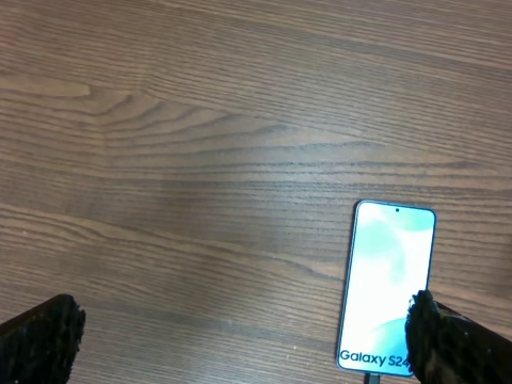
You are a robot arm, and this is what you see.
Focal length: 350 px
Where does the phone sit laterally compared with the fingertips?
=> 134 mm right
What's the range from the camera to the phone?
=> ~320 mm
